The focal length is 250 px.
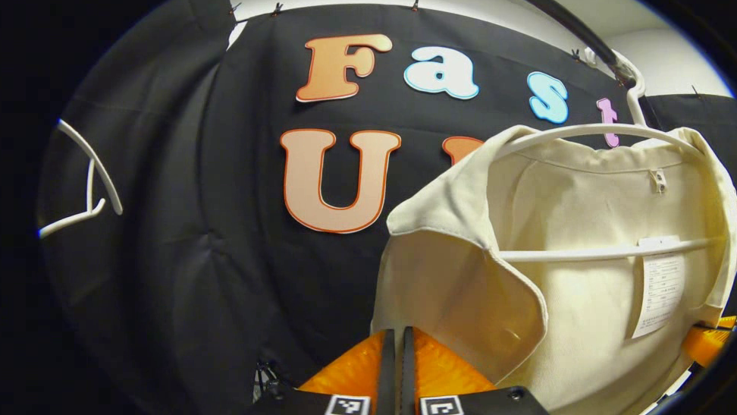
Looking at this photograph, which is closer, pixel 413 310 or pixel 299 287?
pixel 413 310

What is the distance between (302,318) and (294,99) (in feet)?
2.60

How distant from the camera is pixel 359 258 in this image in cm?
67.7

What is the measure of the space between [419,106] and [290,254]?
622 millimetres

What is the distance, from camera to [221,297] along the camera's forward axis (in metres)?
0.62

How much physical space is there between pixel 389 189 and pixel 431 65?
1.540ft

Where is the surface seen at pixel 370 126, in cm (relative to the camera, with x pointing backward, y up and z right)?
(-63.4, 25.3, 0.0)

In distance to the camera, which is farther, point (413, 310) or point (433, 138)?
point (433, 138)

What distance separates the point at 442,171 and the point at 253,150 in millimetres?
560

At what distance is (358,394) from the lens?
0.214 feet

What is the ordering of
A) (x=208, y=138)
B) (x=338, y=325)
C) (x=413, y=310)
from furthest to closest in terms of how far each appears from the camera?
(x=338, y=325) → (x=208, y=138) → (x=413, y=310)

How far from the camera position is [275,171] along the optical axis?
0.67m

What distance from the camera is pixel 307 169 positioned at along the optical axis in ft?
2.16

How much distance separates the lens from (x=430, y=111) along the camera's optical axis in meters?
0.62

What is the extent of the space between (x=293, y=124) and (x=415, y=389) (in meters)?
0.72

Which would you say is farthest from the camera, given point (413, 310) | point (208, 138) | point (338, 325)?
point (338, 325)

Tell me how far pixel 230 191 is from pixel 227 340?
0.54 meters

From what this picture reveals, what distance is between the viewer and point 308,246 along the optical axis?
2.267 ft

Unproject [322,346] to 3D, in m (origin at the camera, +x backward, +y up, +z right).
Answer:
(-0.738, -0.564, -0.186)

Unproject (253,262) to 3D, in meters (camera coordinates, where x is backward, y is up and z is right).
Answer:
(-0.712, -0.194, -0.380)

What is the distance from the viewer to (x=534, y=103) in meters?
0.59

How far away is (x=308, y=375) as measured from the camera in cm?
75.7
